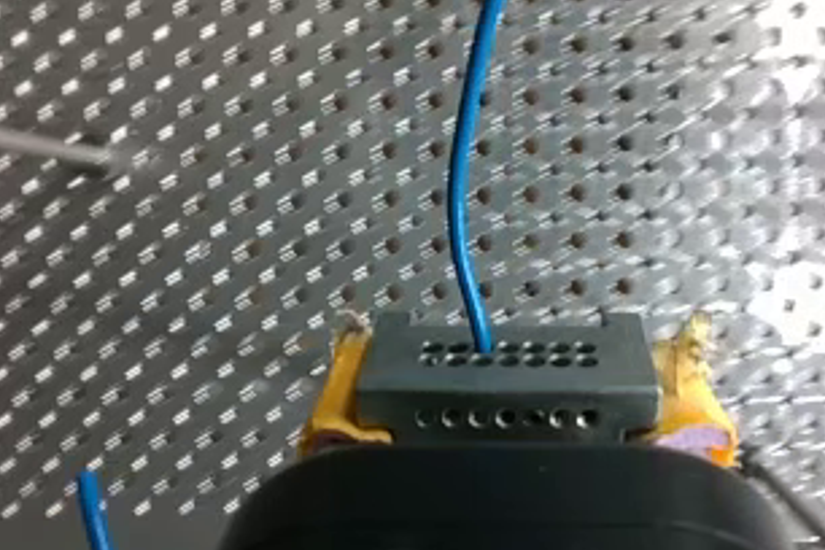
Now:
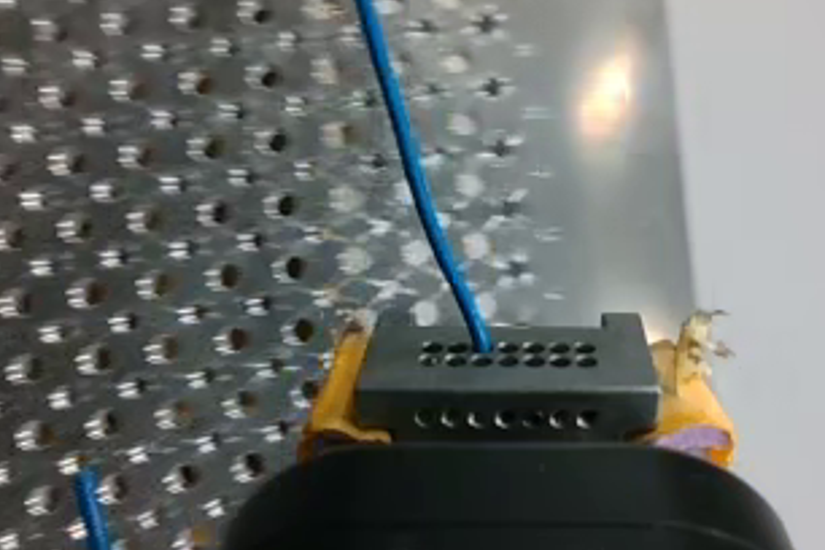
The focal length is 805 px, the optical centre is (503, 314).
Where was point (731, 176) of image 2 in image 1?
out of view
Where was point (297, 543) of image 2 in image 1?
on the gripper
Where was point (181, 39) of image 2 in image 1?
out of view
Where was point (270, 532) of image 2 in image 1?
on the gripper
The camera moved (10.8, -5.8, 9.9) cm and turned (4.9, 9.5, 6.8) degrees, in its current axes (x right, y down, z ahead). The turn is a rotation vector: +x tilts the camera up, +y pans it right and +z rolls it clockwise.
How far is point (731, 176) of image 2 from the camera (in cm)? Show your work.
Same point in image 1: out of view, so can't triangulate
Estimated depth ≈ 27.9 cm
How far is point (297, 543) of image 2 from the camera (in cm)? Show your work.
Same point in image 1: it moves with the camera, so can't triangulate
Estimated depth ≈ 7.6 cm
